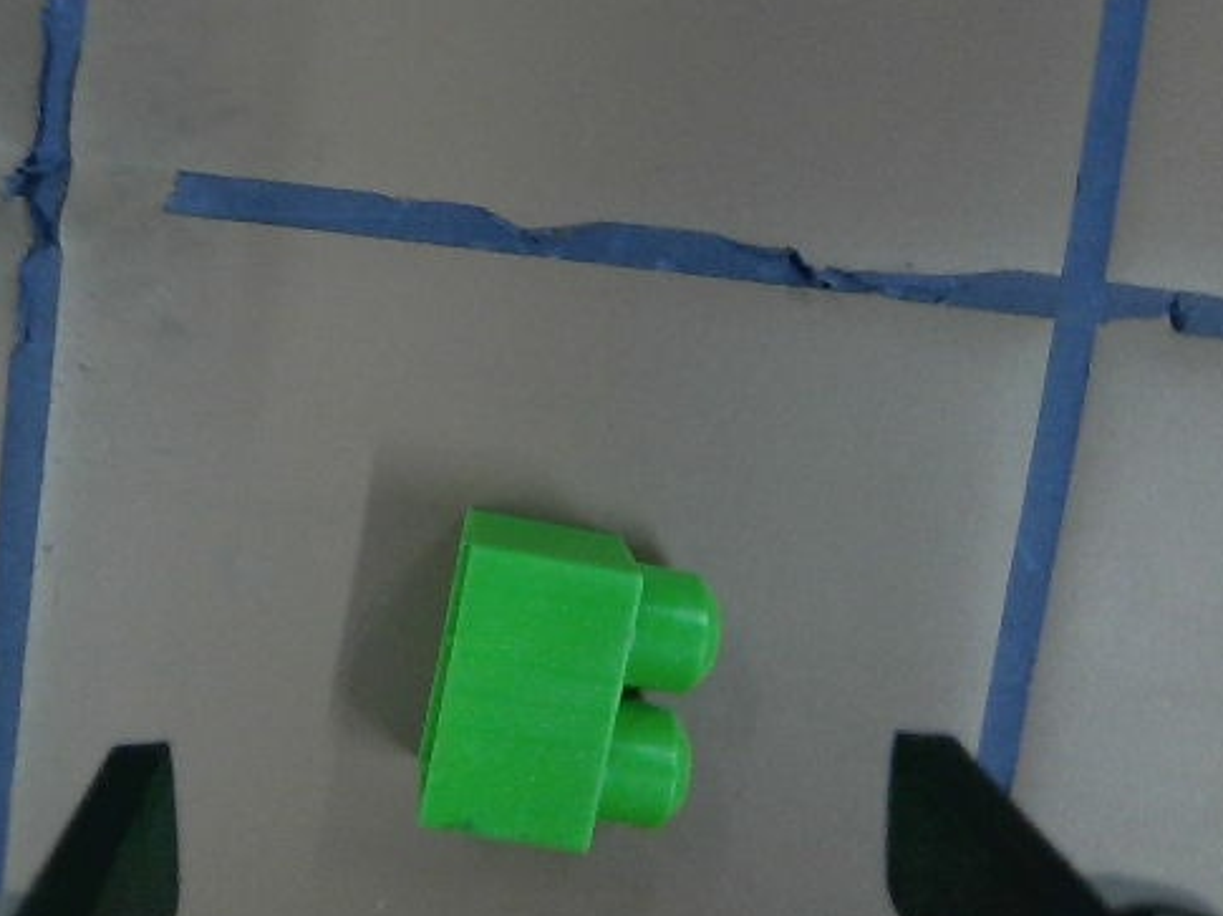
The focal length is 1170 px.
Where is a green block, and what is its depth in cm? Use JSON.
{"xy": [543, 748], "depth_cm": 24.8}
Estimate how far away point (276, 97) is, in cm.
26.6
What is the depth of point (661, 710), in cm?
26.6
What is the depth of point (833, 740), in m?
0.282
